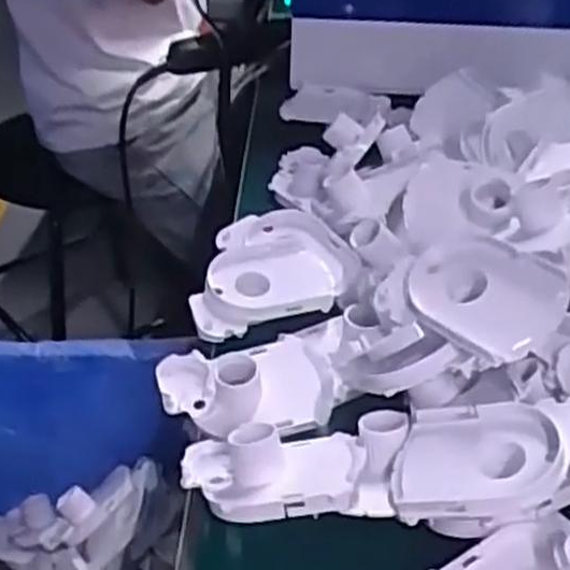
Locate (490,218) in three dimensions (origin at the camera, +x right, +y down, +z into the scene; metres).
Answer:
(0.130, -0.042, 0.544)

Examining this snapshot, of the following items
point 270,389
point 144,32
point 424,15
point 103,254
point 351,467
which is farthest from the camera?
point 103,254

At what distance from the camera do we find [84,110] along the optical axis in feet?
3.86

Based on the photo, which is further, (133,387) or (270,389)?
(133,387)

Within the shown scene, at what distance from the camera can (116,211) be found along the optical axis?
1217 mm

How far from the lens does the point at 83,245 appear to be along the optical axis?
1.48 meters

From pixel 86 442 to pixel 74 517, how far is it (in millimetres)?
68

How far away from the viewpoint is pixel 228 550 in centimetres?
45.6

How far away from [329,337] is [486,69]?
1.327ft

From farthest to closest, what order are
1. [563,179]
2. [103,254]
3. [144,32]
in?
[103,254] > [144,32] > [563,179]

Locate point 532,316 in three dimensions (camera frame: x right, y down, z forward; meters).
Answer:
(0.133, 0.017, 0.459)

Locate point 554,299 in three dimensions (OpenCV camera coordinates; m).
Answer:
(0.142, 0.008, 0.452)

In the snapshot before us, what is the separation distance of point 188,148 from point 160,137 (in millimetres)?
43

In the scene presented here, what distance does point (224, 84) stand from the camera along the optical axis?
919mm

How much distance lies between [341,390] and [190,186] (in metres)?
0.67

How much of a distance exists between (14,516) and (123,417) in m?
0.17

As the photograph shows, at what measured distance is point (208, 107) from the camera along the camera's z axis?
4.030 feet

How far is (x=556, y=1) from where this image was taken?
0.78 m

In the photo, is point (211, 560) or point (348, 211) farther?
point (348, 211)

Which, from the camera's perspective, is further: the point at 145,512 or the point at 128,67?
the point at 128,67

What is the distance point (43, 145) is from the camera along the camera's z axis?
48.47 inches

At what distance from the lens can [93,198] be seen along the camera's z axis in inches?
47.47

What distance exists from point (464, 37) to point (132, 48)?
509 millimetres
